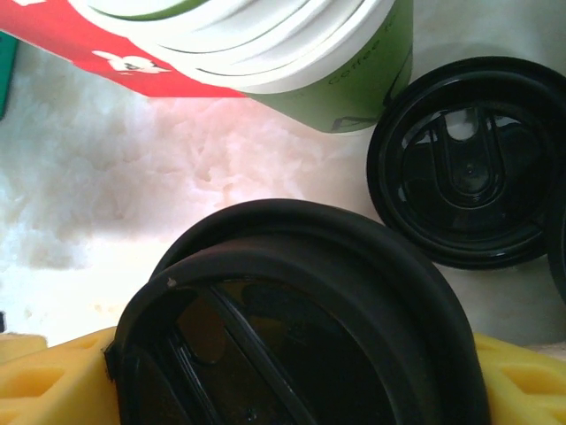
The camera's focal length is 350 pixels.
How much farther off is the loose black lid seen at <464, 163> than the takeout coffee seen at <301, 292>, in centimetres? Leave out the unit.
9.9
How much farther off is pixel <455, 197> than pixel <122, 337>, in centimetres? Leave out the unit.
8.4
How much farther off is pixel <121, 128> than pixel <393, 170>, in centimetres? Leave out the unit.
10.9
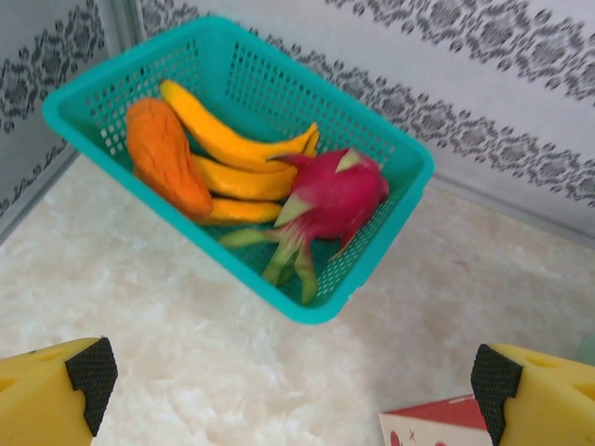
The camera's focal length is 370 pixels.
How much farther off is pixel <356, 111> than the basket seen at <311, 311>, in centimetres? Leave out the unit.
13.4
How much farther off is pixel <510, 295> than pixel <257, 334>, in centimetres? Leave out the unit.
8.4
How much farther off is pixel <378, 238> than pixel <267, 291>, in centimetres? Leave out the unit.
4.6
